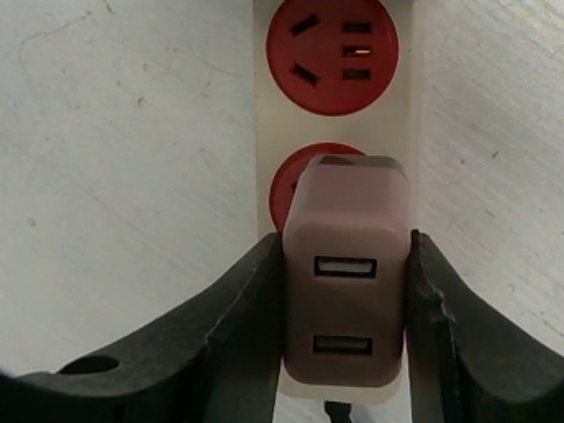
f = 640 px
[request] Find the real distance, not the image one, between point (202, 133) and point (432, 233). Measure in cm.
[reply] Point (202, 133) and point (432, 233) are 8.6 centimeters apart.
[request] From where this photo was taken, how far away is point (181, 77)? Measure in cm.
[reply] The camera sees point (181, 77) at a depth of 22.2 centimeters.
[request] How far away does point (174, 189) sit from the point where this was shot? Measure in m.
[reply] Along the camera's viewing axis, point (174, 189) is 0.235 meters out.
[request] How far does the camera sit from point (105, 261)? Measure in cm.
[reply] Looking through the camera, point (105, 261) is about 25.2 centimeters away.
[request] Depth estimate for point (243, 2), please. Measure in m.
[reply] Point (243, 2) is at a depth of 0.209 meters.
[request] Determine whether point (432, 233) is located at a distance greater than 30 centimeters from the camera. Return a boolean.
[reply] false
